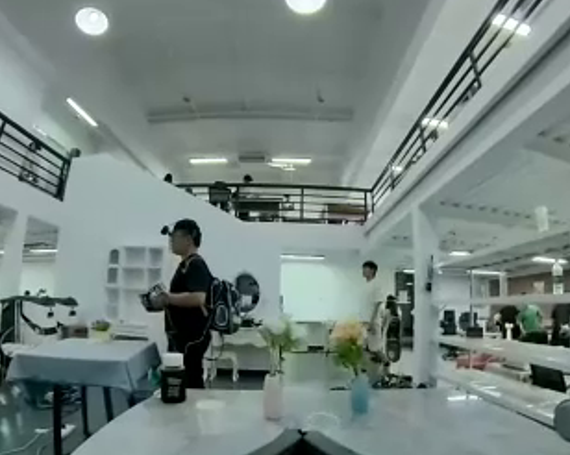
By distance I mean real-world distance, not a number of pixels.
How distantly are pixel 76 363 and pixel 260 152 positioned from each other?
6195mm

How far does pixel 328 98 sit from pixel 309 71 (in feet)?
3.09

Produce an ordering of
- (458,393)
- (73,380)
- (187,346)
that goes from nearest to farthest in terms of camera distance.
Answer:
(458,393), (73,380), (187,346)

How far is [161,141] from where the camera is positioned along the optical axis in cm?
673.4

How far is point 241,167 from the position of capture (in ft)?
22.09

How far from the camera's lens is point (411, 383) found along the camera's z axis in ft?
9.04

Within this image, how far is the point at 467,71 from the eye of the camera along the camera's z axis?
2598mm

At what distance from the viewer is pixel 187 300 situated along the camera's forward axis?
170.0 centimetres

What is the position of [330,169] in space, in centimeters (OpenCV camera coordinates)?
(107.6, -142.6, 682.0)

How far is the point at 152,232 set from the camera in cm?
411.4

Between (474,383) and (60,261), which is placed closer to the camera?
(474,383)

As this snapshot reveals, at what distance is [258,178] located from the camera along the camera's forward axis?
6.63 m

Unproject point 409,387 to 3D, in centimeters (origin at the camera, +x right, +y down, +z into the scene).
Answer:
(140.8, 174.6, 259.3)

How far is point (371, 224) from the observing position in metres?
5.57

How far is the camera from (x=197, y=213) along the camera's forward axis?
4268mm

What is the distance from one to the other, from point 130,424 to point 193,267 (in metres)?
1.35

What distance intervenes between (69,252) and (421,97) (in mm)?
6560

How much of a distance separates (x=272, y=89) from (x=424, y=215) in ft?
13.82

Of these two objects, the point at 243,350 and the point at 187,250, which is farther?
the point at 243,350

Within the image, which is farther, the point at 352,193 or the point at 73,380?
the point at 352,193

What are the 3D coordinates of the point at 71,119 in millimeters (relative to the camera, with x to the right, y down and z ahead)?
(-4018, -2234, 4710)

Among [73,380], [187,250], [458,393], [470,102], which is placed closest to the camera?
[458,393]

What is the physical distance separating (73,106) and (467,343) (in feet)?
23.01
